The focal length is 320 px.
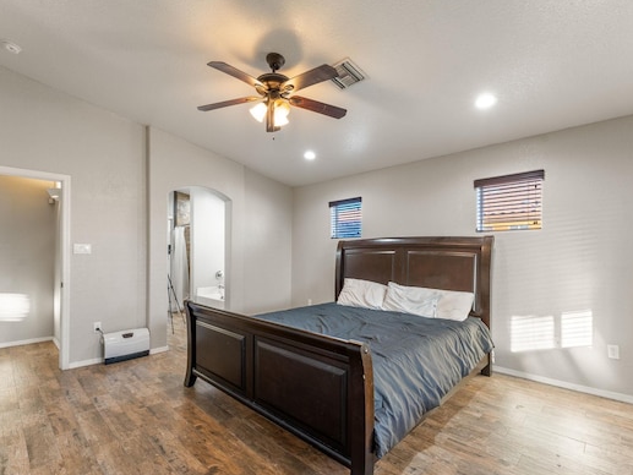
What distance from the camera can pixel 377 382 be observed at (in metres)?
1.94

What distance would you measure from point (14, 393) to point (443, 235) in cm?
491

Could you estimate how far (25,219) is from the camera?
15.0 feet

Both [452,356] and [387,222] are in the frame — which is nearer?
[452,356]

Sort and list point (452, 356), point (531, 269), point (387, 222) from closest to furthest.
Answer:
1. point (452, 356)
2. point (531, 269)
3. point (387, 222)

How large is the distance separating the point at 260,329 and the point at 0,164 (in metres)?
3.34

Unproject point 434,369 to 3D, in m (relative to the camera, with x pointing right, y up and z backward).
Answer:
(0.89, -1.01, -2.47)

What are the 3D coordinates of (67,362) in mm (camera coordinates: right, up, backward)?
(-2880, -1455, -3566)

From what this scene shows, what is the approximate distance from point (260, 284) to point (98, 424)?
10.8 feet

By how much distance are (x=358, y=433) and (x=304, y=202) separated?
15.0 ft

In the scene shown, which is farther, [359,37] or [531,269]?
[531,269]

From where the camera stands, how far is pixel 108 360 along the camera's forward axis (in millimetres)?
3743

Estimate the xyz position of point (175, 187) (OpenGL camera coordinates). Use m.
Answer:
(-2.00, 0.69, -4.49)

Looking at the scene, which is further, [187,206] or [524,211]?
[187,206]

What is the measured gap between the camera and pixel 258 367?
246cm

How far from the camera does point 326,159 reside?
15.4 feet

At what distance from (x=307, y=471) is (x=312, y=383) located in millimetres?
526

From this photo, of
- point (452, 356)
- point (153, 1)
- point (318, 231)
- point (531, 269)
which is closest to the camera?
point (153, 1)

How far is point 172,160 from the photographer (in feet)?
14.5

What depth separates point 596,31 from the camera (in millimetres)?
2129

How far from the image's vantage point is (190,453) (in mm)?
2095

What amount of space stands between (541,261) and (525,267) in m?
0.16

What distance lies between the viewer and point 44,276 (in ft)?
15.4
